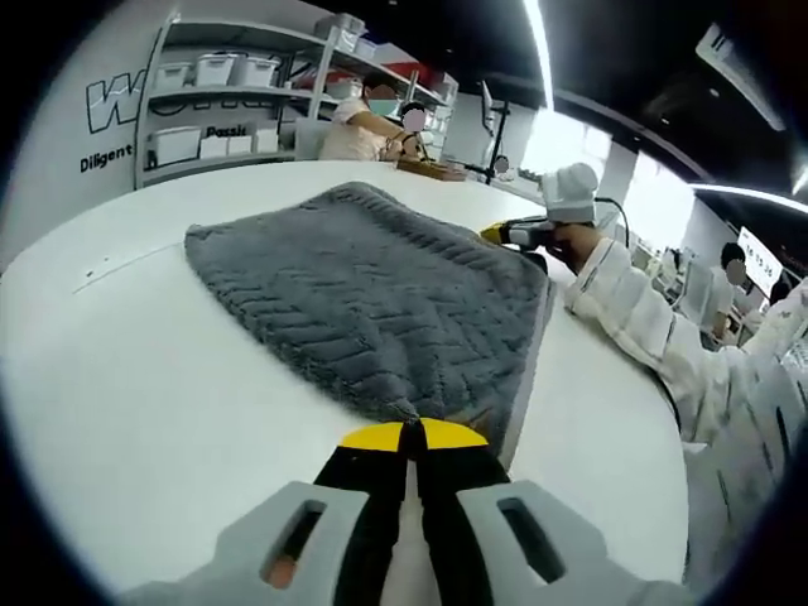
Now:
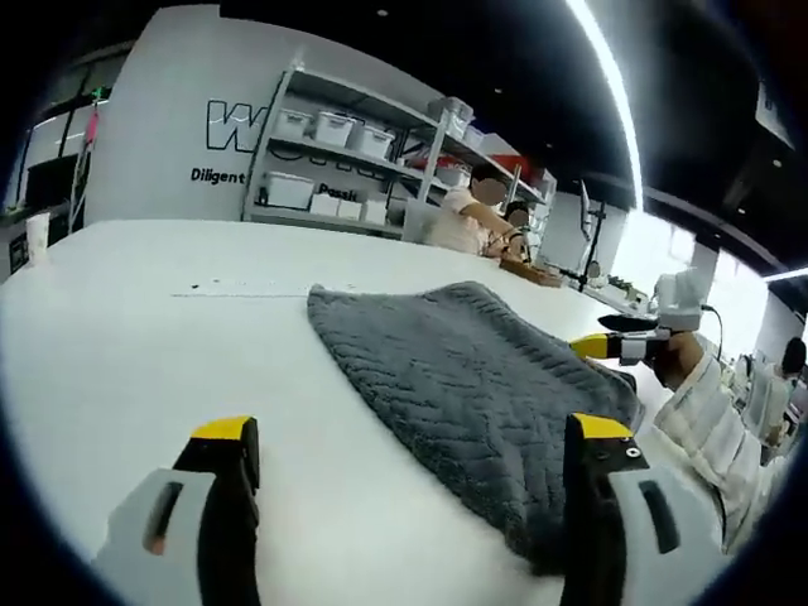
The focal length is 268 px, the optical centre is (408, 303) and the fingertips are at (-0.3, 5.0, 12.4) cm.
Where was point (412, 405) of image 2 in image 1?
[278, 315]
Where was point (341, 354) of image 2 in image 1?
[212, 283]
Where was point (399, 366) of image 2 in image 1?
[267, 279]
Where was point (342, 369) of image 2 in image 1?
[217, 297]
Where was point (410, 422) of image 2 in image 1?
[277, 332]
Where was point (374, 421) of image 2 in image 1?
[250, 342]
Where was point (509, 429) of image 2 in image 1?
[387, 319]
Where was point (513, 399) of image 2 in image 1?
[393, 288]
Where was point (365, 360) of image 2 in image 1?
[233, 282]
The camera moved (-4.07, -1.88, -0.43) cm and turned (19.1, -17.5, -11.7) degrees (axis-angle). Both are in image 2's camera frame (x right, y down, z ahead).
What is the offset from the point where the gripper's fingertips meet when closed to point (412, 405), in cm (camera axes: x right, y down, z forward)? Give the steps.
In image 1: (278, 315)
Lens distortion: too large to triangulate
Depth: about 17.0 cm
Right of the camera: about 0.2 cm
Down from the camera: about 6.8 cm
From the fingertips = (right, down, depth) - fingertips = (0.2, 6.8, 17.0) - (-0.3, 5.0, 12.4) = (0.5, 1.8, 4.6) cm
Between the fingers? no
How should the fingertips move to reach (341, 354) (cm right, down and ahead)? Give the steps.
In image 1: (212, 283)
Lens distortion: too large to triangulate
Depth: about 21.3 cm
Right of the camera: about -5.5 cm
Down from the camera: about 4.1 cm
From the fingertips = (right, down, depth) - fingertips = (-5.5, 4.1, 21.3) - (-0.3, 5.0, 12.4) = (-5.2, -0.9, 8.9) cm
Between the fingers? no
